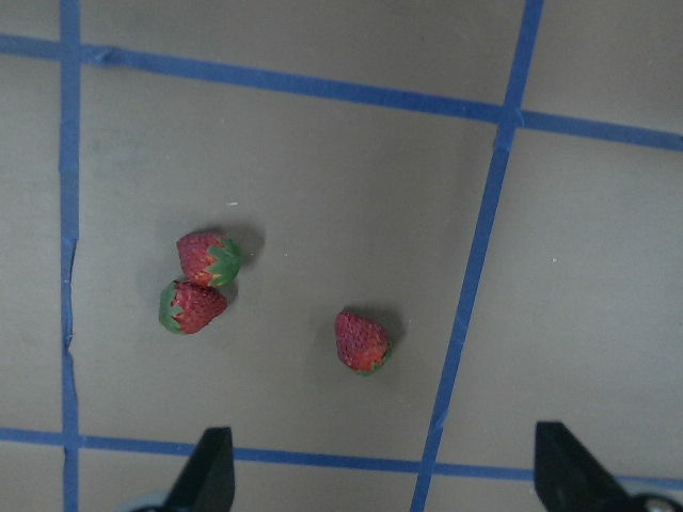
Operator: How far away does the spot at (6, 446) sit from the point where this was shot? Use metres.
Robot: 0.322 m.
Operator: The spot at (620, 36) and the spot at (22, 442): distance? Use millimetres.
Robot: 437 mm.
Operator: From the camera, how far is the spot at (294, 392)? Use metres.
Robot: 0.323 m.
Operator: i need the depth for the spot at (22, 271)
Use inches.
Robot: 11.3 in.
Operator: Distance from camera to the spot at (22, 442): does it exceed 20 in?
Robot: No.
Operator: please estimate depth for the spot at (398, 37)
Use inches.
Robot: 10.3 in.
